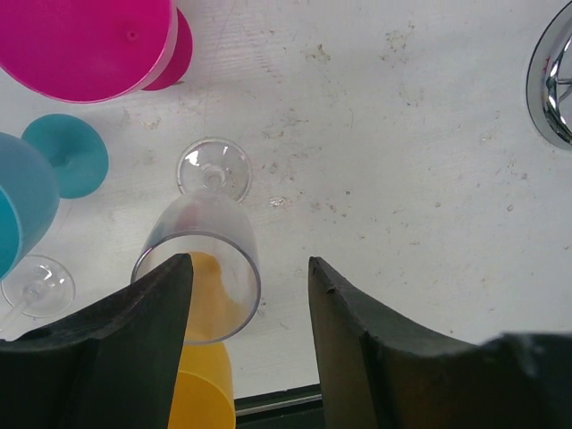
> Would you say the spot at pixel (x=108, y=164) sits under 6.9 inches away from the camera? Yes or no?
No
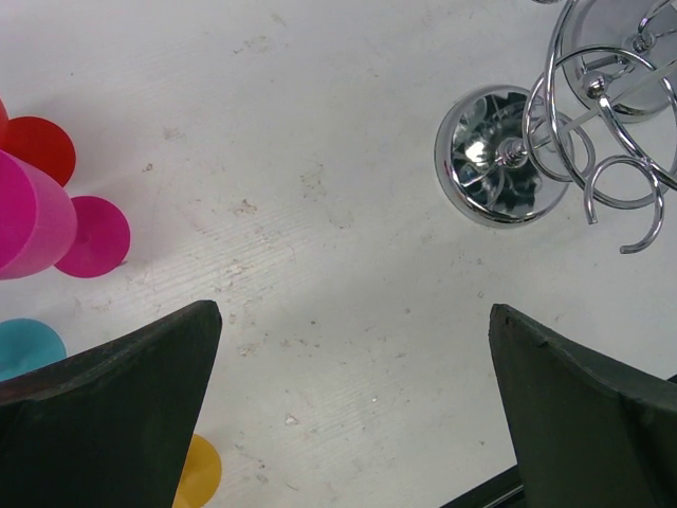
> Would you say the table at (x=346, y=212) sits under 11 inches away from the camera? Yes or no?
No
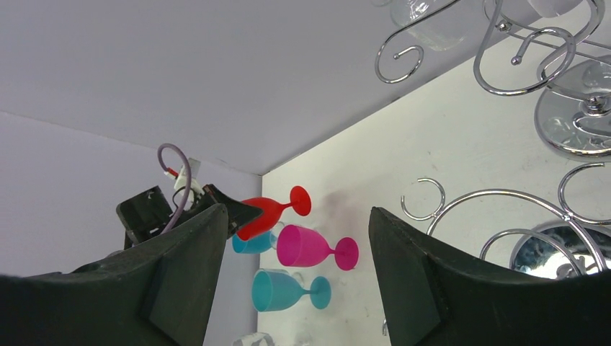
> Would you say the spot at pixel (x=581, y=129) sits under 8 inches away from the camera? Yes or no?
No
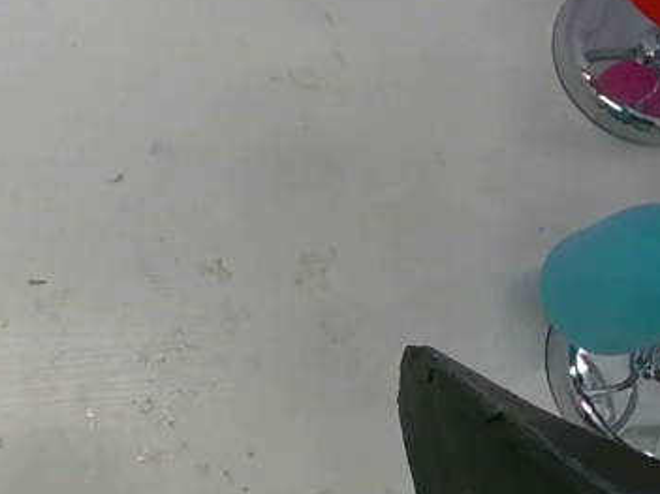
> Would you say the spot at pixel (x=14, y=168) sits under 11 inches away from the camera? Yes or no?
No
